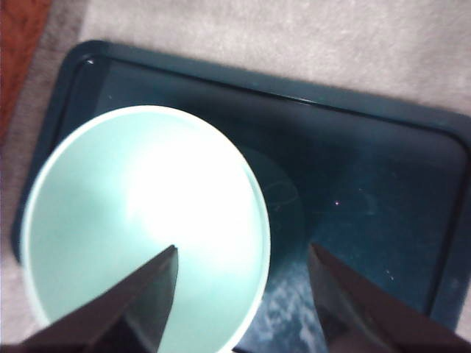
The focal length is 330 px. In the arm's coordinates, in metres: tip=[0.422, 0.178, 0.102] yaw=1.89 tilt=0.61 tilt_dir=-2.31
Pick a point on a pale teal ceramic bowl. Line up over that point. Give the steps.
Pale teal ceramic bowl: at (146, 178)
Going straight down, the gripper lands at: (260, 250)
Gap right in the picture ~ -0.075 m
Gap up in the picture ~ 0.037 m
Picture right, in the arm's axes = (cos(yaw), sin(yaw)) = (cos(1.89), sin(1.89)) = (-0.314, 0.949)
Picture up, in the arm's axes = (-sin(yaw), cos(yaw)) = (-0.949, -0.314)
Move = gap right * picture right + gap up * picture up = -0.075 * (-0.314, 0.949) + 0.037 * (-0.949, -0.314) = (-0.012, -0.083) m
New position = tip + move = (0.422, 0.178) + (-0.012, -0.083) = (0.410, 0.095) m
Length of the move = sqrt((-0.012)**2 + (-0.083)**2) = 0.084 m
Already lined up (within 0.02 m)? 0.084 >= 0.02, so no
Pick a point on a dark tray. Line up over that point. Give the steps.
Dark tray: at (362, 174)
Going straight down, the gripper lands at: (260, 250)
Gap right in the picture ~ 0.044 m
Gap up in the picture ~ 0.038 m
Picture right, in the arm's axes = (cos(yaw), sin(yaw)) = (cos(1.89), sin(1.89)) = (-0.314, 0.949)
Picture up, in the arm's axes = (-sin(yaw), cos(yaw)) = (-0.949, -0.314)
Move = gap right * picture right + gap up * picture up = 0.044 * (-0.314, 0.949) + 0.038 * (-0.949, -0.314) = (-0.050, 0.030) m
New position = tip + move = (0.422, 0.178) + (-0.050, 0.030) = (0.372, 0.208) m
Length of the move = sqrt((-0.050)**2 + 0.030**2) = 0.058 m
Already lined up (within 0.02 m)? 0.058 >= 0.02, so no
